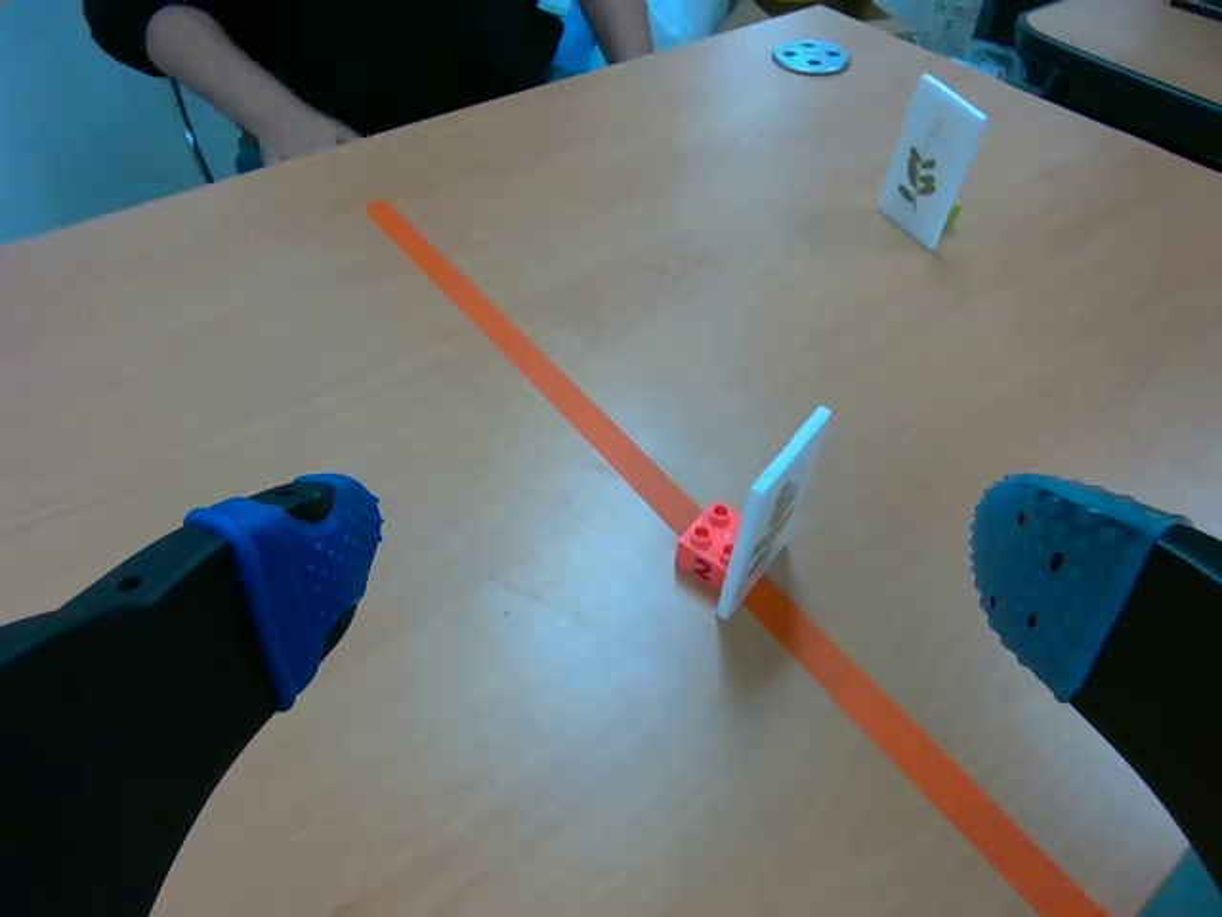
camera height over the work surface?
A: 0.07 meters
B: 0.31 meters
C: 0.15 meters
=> B
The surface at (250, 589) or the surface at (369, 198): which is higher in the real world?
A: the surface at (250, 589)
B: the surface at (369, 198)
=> A
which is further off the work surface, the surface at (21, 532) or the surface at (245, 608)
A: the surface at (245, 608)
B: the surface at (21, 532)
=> A
